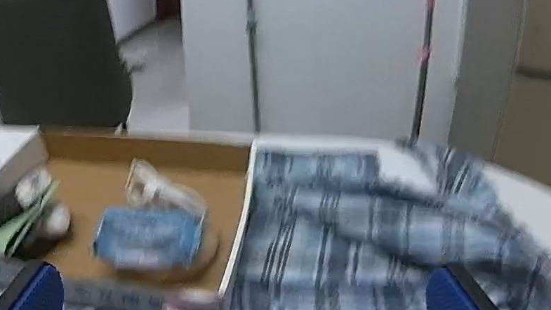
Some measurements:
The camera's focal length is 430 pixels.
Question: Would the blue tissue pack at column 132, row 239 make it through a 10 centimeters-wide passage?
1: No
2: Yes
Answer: 2

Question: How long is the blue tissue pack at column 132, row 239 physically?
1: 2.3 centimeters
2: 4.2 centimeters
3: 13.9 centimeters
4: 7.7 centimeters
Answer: 4

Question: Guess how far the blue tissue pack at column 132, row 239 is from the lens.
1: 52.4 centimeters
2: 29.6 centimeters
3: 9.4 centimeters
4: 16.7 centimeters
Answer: 2

